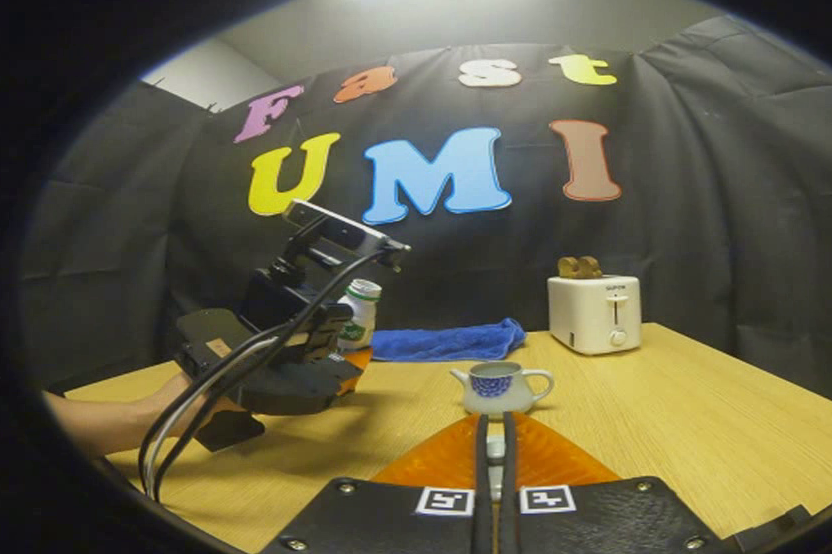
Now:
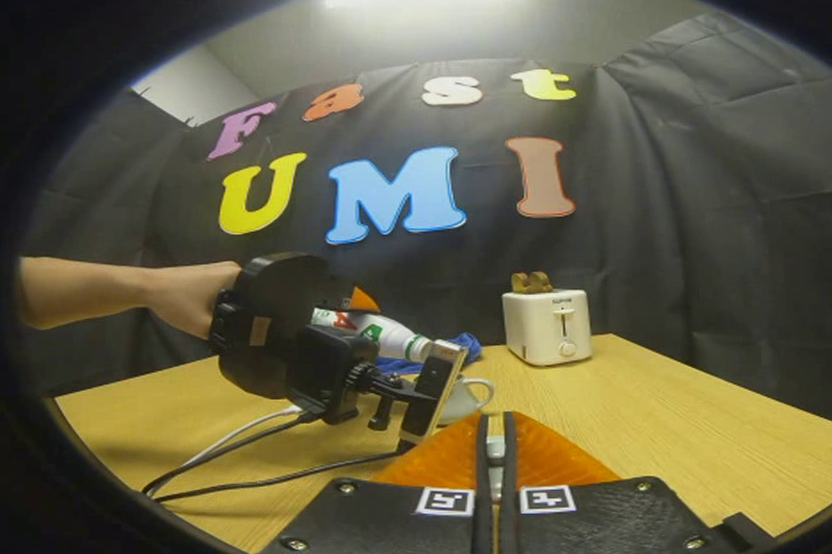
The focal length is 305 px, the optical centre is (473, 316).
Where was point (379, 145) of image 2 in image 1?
[417, 125]
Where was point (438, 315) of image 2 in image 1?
[481, 299]
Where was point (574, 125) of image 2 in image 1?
[617, 110]
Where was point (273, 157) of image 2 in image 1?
[304, 138]
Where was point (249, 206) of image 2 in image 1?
[280, 187]
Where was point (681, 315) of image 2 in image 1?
[726, 306]
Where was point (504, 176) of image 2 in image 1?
[549, 158]
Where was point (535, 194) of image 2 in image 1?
[581, 177]
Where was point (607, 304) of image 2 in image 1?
[652, 292]
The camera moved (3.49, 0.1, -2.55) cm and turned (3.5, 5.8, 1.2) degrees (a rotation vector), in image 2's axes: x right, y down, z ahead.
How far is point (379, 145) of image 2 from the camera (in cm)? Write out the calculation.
In image 1: (417, 125)
Lens distortion: too large to triangulate
Depth ~ 67.3 cm
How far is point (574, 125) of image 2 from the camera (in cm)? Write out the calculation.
In image 1: (617, 110)
Lens distortion: too large to triangulate
Depth ~ 66.1 cm
